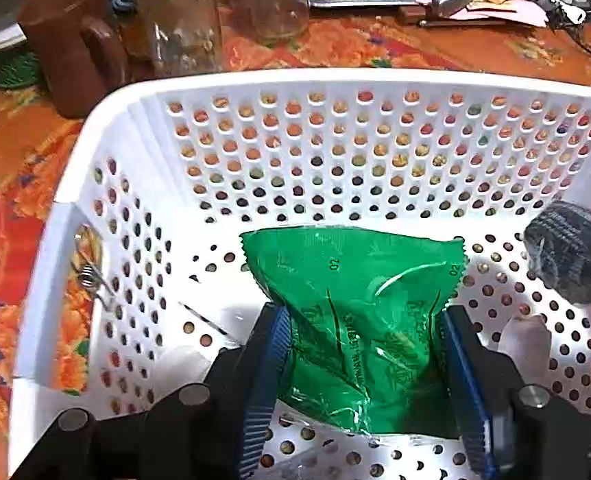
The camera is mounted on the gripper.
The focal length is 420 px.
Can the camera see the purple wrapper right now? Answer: no
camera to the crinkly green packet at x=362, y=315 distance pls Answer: roughly 0.108 m
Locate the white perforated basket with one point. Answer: x=362, y=79
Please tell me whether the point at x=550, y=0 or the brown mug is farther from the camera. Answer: the point at x=550, y=0
